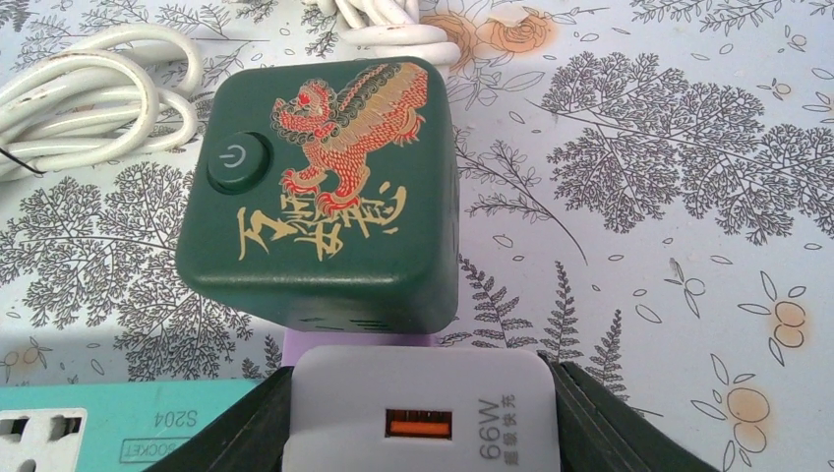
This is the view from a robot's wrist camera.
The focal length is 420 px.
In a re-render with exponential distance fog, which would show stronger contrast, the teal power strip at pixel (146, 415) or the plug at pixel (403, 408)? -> the plug
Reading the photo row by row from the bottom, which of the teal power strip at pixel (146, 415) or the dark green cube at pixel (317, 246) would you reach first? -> the teal power strip
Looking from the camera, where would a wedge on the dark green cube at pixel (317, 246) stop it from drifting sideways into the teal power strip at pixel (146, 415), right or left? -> left
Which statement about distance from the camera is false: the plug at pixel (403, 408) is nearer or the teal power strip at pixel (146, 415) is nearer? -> the teal power strip is nearer
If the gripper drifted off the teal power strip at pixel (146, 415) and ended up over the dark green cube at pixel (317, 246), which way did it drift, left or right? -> right
